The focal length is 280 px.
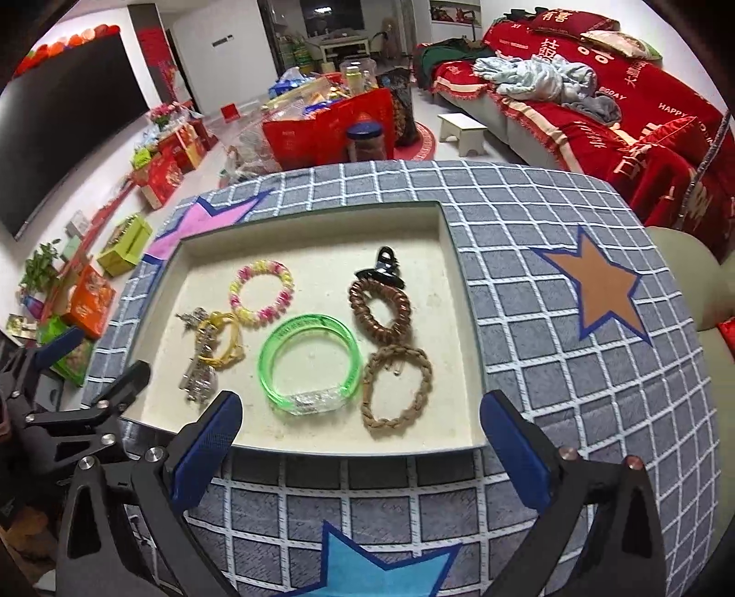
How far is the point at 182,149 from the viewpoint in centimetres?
174.4

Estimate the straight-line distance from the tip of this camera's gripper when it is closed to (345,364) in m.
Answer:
0.075

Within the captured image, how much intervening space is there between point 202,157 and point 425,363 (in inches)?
111.70

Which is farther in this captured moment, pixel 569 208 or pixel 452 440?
pixel 569 208

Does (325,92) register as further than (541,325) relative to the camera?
Yes

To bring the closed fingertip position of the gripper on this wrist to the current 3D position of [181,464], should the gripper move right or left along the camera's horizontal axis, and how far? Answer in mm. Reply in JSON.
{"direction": "left", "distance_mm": 52}

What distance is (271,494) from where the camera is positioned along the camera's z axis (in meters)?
0.159

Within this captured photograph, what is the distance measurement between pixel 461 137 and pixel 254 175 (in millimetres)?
1205

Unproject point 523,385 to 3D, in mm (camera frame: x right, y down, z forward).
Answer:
(120, 52, 177)

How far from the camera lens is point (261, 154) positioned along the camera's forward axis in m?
0.683

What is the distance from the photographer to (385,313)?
0.221 m

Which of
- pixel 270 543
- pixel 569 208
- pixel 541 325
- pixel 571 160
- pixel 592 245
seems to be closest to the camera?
pixel 270 543

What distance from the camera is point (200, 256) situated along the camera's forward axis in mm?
292

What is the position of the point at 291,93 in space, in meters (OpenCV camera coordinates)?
(-0.237, -0.772, 0.745)

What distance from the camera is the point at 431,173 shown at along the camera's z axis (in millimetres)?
334

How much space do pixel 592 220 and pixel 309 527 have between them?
17.28 inches

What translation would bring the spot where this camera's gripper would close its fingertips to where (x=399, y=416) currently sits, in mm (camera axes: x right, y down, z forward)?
(25, 31, 48)

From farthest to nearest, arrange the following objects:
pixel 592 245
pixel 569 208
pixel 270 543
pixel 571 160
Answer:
pixel 571 160 → pixel 569 208 → pixel 592 245 → pixel 270 543

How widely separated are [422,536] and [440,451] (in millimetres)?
67

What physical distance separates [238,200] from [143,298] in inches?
7.72

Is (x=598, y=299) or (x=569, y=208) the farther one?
(x=569, y=208)

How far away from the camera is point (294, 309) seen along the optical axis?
0.236 m

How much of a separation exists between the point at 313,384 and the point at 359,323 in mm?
59

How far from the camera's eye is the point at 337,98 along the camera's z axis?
74.0 cm

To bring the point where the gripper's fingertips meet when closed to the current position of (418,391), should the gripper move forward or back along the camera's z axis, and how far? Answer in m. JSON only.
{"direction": "forward", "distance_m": 0.056}

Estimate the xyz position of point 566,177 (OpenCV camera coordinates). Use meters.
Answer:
(0.314, -0.208, 0.305)

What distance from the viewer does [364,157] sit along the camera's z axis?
632mm
